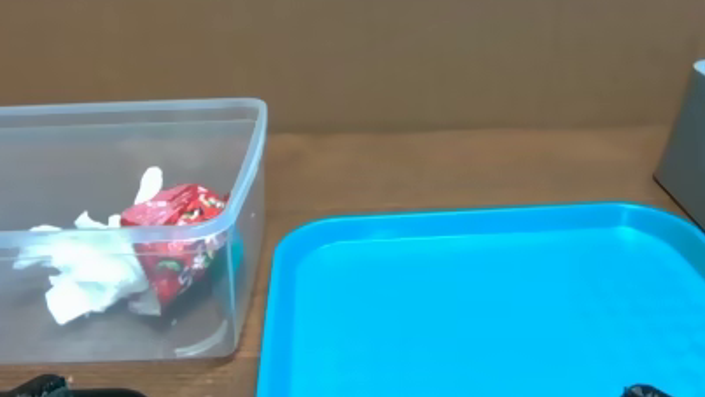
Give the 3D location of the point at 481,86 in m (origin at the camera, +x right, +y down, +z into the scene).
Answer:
(0.137, -0.118, 0.604)

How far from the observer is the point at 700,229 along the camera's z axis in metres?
0.402

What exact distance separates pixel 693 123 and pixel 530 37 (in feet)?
0.606

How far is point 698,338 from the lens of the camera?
13.07 inches

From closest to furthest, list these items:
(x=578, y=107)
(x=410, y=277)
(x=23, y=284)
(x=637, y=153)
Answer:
1. (x=23, y=284)
2. (x=410, y=277)
3. (x=637, y=153)
4. (x=578, y=107)

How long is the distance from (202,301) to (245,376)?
0.053 metres

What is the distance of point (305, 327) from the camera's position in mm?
350

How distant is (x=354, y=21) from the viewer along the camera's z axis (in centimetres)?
57.6

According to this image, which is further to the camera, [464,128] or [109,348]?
[464,128]

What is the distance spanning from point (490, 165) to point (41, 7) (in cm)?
48.5

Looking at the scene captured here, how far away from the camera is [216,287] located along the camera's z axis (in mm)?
299

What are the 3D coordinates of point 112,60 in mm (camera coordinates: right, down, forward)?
(-257, -148, 607)

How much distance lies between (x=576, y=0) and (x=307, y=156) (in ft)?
1.003

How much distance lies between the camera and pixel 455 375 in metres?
0.314

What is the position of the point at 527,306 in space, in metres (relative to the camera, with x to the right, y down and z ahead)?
(0.111, 0.069, 0.361)

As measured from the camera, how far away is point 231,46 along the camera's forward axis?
59.3cm

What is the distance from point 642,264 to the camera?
394mm

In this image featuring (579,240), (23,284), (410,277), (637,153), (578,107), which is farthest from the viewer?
(578,107)

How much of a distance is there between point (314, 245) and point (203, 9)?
0.301m

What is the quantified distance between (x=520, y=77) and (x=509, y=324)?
13.06 inches

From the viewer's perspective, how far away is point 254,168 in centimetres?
33.3

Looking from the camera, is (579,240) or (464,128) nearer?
(579,240)

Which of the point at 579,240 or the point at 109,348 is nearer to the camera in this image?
the point at 109,348
